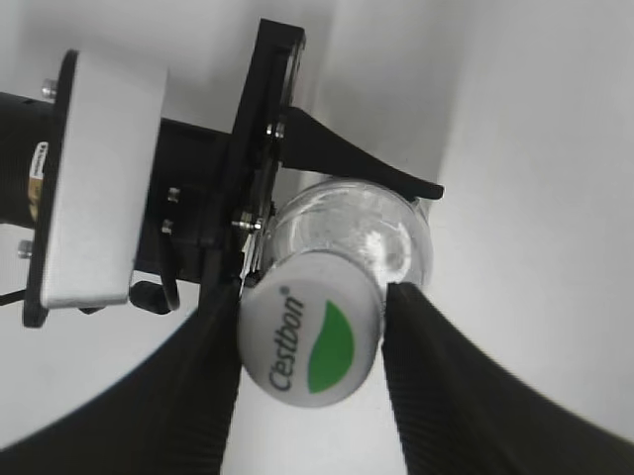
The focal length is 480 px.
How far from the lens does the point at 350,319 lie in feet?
0.324

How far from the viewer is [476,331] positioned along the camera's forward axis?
0.900 ft

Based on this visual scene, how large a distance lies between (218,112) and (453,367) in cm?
23.0

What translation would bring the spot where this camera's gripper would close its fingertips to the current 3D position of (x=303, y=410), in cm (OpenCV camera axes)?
(-0.9, 9.5, 18.6)

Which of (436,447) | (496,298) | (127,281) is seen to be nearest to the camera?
(436,447)

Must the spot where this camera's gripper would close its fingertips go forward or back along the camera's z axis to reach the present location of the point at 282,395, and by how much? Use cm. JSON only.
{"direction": "back", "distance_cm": 1.8}

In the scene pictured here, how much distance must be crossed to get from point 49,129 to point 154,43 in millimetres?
116

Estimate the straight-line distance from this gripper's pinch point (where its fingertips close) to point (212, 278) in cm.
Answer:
8.0

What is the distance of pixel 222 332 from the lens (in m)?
0.097

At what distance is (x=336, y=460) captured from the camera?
31.0 cm

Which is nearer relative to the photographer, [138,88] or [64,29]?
[138,88]

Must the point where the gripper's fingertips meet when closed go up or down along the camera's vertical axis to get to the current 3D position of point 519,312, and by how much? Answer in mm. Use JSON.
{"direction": "down", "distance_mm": 25}

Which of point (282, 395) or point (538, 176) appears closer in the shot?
point (282, 395)

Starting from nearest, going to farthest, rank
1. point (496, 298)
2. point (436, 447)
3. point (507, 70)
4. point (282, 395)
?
point (436, 447)
point (282, 395)
point (507, 70)
point (496, 298)

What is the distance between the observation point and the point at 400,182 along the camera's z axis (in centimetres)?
19.3

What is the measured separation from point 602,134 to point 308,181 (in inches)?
5.95

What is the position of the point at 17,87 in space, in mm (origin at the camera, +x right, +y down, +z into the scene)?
(-186, -82, 302)

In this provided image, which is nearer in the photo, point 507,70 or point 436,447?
point 436,447

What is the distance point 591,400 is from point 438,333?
23.1cm

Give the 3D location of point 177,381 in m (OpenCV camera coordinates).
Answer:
(-0.022, 0.026, 0.077)

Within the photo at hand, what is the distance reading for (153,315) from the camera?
0.314 m

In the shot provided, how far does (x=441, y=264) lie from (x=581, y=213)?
7.5cm

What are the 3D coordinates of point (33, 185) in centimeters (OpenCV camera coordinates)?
(-10.7, -1.3, 18.3)

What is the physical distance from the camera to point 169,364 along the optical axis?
0.082 m

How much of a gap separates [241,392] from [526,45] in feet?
0.849

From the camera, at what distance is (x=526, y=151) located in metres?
0.250

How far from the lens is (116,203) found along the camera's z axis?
4.74 inches
